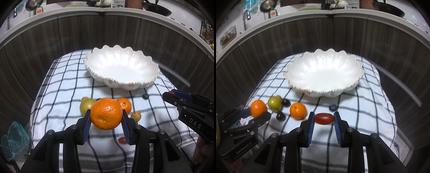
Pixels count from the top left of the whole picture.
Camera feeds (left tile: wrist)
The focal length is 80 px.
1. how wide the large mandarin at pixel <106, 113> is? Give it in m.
0.040 m.
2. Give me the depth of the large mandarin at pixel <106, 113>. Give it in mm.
94 mm.
